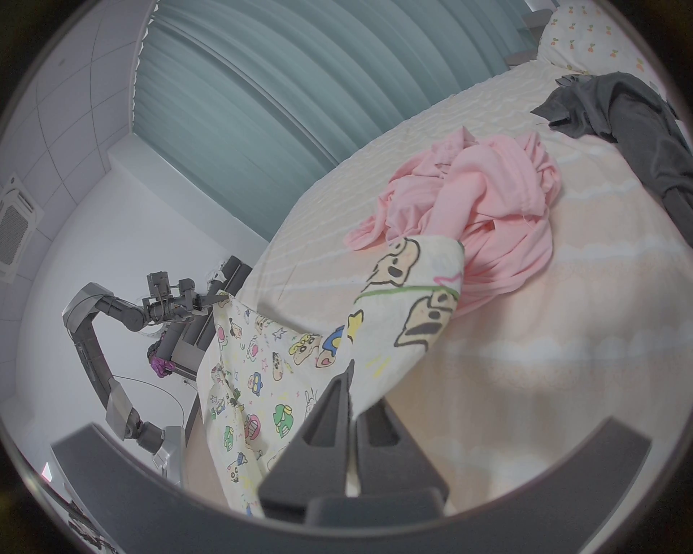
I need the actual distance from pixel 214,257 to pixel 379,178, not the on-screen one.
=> Approximately 2.416 m
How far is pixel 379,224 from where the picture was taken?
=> Approximately 0.270 m
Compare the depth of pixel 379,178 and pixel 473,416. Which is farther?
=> Pixel 379,178
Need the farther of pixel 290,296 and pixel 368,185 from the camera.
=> Pixel 368,185
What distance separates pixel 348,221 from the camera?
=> Approximately 0.439 m
